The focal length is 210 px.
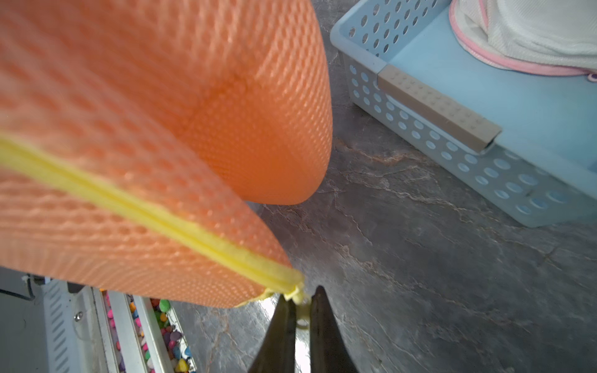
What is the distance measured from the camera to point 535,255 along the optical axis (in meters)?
0.155

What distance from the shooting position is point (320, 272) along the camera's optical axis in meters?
0.194

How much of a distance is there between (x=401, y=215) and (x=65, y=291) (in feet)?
1.384

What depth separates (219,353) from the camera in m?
0.195

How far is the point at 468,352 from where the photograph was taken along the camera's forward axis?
148 mm

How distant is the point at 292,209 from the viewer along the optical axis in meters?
0.223

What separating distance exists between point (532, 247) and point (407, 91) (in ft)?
0.479

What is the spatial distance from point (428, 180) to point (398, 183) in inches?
0.98

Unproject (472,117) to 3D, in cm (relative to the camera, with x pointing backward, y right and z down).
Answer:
(-11.9, 9.9, -3.4)

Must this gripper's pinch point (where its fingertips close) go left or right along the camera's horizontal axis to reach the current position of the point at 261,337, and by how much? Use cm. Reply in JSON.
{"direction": "left", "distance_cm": 3.5}

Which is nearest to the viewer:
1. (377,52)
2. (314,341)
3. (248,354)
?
(314,341)

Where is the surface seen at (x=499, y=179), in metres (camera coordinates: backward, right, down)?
(-0.145, 0.138, -0.001)

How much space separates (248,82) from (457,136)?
130mm

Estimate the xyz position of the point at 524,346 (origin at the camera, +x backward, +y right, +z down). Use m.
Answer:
(-0.141, 0.151, 0.104)

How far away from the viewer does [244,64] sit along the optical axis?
0.176ft

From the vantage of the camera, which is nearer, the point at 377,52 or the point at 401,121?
the point at 401,121

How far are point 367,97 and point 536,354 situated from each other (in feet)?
0.711

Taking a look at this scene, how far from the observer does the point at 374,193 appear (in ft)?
0.670

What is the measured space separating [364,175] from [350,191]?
0.021m

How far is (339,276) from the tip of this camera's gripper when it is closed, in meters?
0.103

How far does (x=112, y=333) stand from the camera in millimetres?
244

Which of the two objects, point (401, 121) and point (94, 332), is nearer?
point (401, 121)

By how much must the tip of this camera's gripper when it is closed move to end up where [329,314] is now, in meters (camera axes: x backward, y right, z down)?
(0.018, 0.010, -0.005)

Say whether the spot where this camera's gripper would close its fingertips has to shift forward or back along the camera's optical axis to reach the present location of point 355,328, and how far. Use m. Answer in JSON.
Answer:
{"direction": "forward", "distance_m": 0.076}

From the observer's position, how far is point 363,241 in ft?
0.632

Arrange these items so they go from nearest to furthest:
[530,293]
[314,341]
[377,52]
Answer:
1. [314,341]
2. [530,293]
3. [377,52]

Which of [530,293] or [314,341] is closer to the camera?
[314,341]
